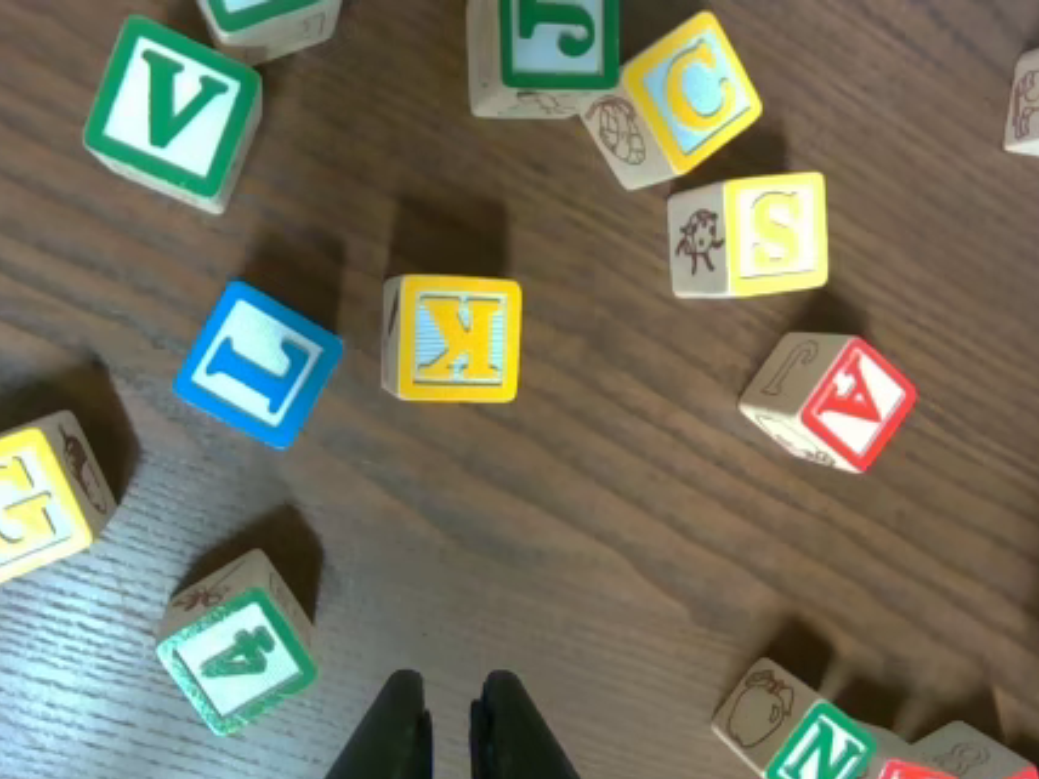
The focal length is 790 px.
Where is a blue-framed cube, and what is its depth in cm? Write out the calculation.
Pixel: (263, 355)
Endpoints: (202, 334), (317, 398)
Size in the image = √((317 - 202)² + (398 - 334)²) = 132 px
Real size ≈ 3.0 cm
Depth = focal length · real size / size in the image = 790 · 3.0 / 132 = 18.0 cm
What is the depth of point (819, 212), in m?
0.207
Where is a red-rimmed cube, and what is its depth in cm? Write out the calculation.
Pixel: (831, 396)
Endpoints: (773, 356), (887, 442)
Size in the image = √((887 - 773)² + (442 - 356)²) = 143 px
Real size ≈ 4.0 cm
Depth = focal length · real size / size in the image = 790 · 4.0 / 143 = 22.1 cm
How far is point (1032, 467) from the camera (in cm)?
27.4
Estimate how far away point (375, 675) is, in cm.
23.3
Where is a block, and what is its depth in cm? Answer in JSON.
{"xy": [15, 498], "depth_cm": 17.5}
